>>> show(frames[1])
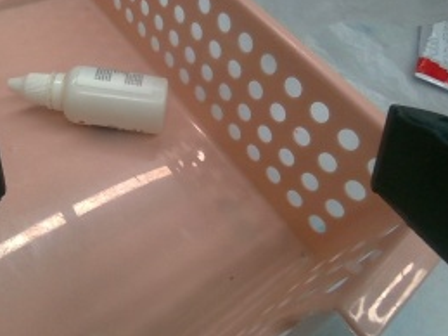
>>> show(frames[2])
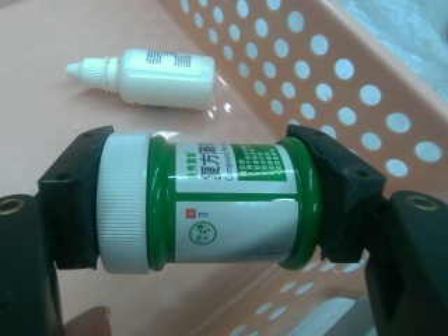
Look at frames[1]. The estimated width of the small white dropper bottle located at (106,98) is 29 mm.
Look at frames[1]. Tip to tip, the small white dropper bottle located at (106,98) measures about 83 mm.
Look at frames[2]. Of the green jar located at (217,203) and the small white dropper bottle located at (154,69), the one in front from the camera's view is the green jar.
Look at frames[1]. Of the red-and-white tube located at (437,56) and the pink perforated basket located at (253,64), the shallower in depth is the pink perforated basket.
